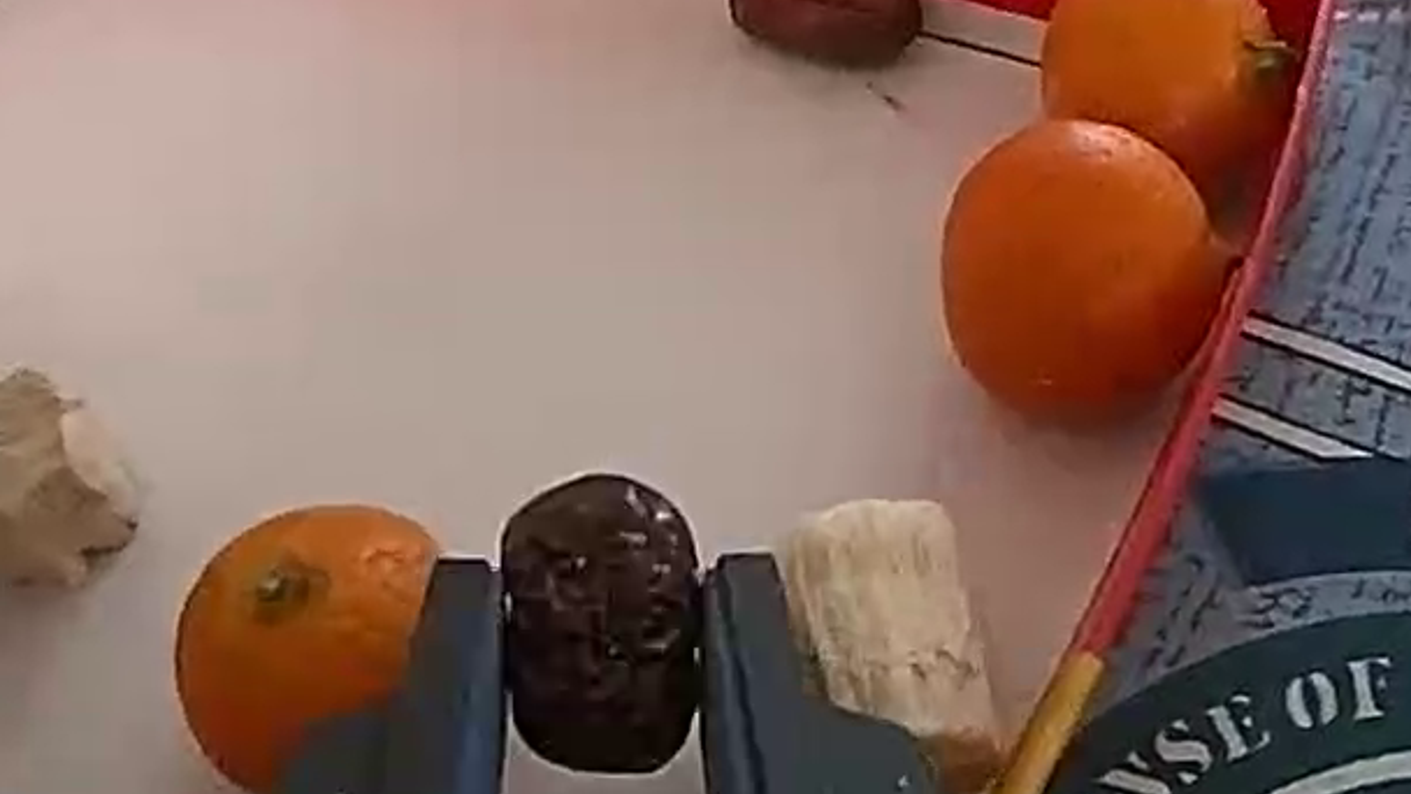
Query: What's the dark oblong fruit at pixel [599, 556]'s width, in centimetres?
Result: Around 1.6 centimetres.
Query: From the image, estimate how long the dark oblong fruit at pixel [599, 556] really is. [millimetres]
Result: Around 26 millimetres.
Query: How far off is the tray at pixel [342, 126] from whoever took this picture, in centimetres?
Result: Around 23.2 centimetres.
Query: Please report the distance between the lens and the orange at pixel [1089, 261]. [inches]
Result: Around 5.8 inches.
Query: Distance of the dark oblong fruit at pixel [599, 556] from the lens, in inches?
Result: Around 4.6 inches.
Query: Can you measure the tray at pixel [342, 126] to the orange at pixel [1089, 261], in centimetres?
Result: Around 12.8 centimetres.
